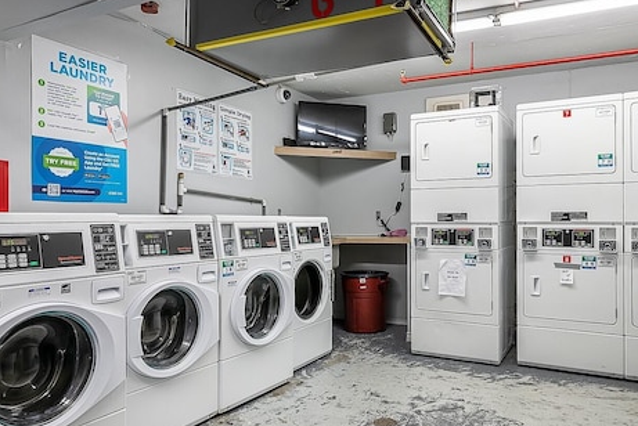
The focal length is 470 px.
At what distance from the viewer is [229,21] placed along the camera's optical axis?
230 cm

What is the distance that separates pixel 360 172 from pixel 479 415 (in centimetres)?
334

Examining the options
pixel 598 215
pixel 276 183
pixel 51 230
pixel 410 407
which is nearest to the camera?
pixel 51 230

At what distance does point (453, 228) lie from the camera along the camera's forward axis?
4071 millimetres

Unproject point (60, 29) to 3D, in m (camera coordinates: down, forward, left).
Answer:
(-1.12, 2.94, 1.58)

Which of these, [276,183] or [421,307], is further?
[276,183]

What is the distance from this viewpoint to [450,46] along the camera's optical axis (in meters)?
2.32

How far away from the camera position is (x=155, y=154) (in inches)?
142

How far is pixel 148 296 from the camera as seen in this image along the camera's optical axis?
2.45 m

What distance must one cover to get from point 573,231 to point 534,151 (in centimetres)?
72

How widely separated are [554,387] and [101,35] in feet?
13.2

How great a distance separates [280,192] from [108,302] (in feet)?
9.89

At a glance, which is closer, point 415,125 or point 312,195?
point 415,125

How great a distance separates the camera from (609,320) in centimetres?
355

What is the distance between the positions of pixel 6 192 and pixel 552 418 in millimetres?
3464

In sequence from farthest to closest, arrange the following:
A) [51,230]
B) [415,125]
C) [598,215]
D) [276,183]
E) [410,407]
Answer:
[276,183]
[415,125]
[598,215]
[410,407]
[51,230]

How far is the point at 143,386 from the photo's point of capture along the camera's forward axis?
2.49 m

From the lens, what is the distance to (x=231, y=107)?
172 inches

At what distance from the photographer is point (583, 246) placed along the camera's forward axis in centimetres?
364

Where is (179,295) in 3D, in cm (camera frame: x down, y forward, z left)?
(48, 278, 81)

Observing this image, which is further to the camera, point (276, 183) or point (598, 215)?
point (276, 183)

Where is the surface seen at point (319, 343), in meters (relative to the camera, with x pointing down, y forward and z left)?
(1.13, 4.08, 0.00)

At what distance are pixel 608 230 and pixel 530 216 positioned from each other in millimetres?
575
